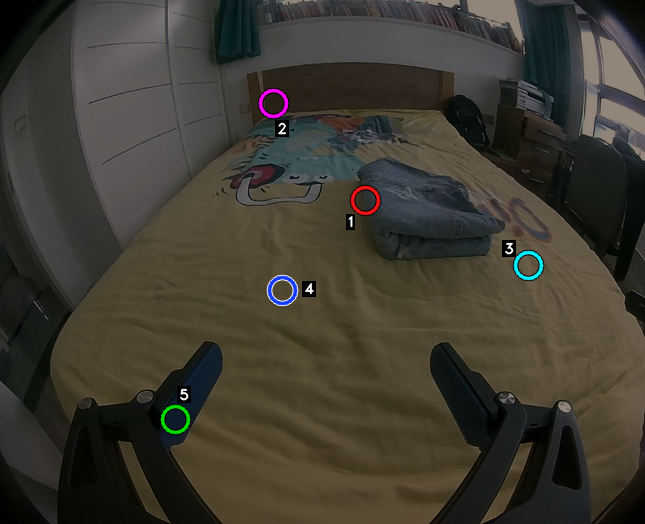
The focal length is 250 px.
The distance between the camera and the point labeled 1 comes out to 44.2 centimetres.
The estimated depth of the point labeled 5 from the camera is 6.4 centimetres.
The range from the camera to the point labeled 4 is 37.0 centimetres.
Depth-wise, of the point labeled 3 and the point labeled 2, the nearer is the point labeled 3.
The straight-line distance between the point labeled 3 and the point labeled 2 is 191.5 centimetres.
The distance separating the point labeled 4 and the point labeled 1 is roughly 22.5 centimetres.
